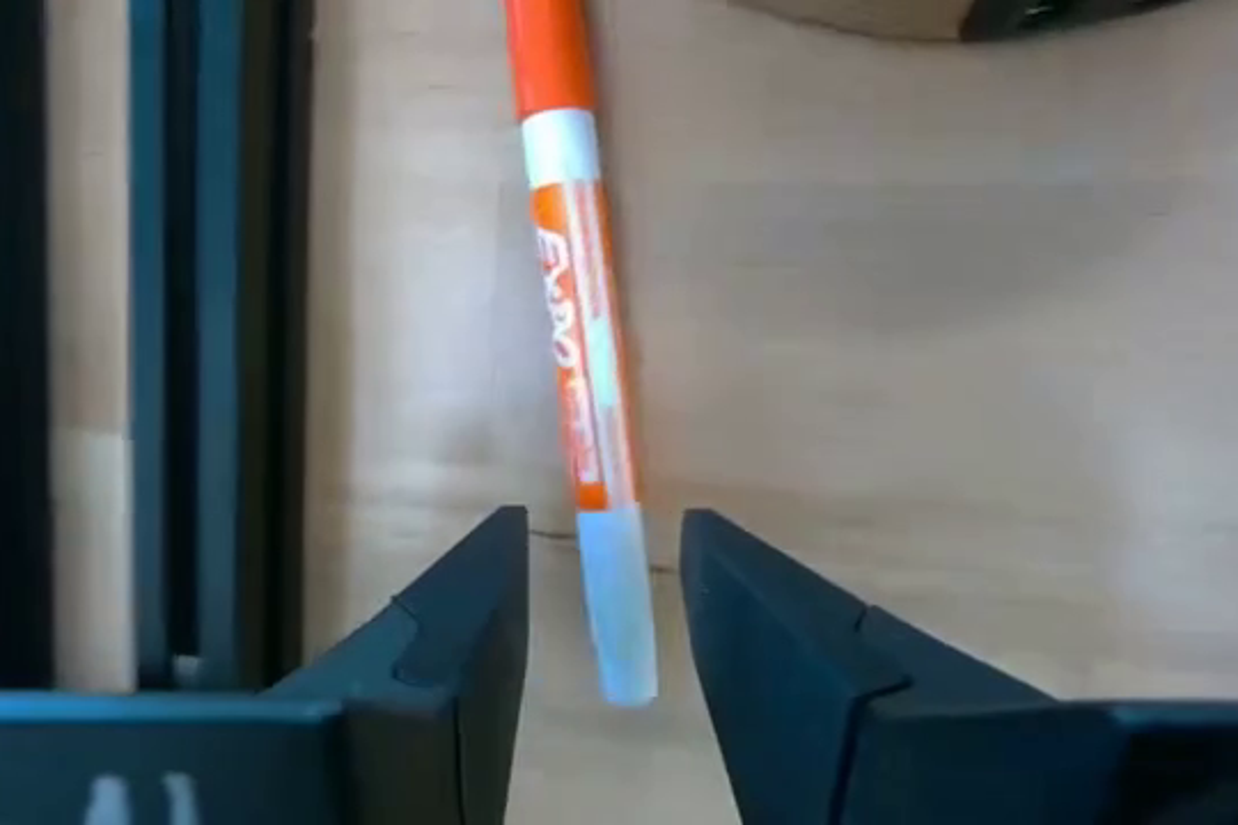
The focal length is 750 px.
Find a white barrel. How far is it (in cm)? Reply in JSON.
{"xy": [578, 344], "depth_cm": 10.7}
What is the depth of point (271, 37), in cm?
11.4
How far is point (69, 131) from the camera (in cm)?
12.3
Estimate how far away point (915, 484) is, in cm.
10.9
